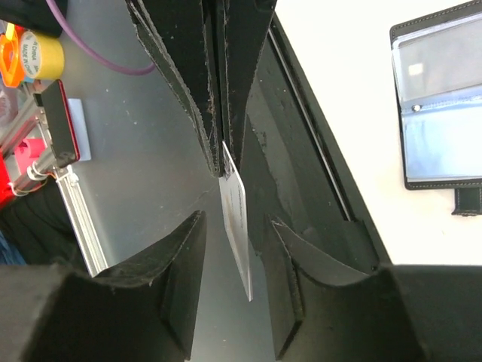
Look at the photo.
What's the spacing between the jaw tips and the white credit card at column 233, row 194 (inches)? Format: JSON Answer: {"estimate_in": 0.9}
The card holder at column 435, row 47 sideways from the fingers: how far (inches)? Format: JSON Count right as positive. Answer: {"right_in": 7.1}
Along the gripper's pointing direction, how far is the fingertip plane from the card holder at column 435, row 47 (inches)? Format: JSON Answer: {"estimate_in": 7.1}
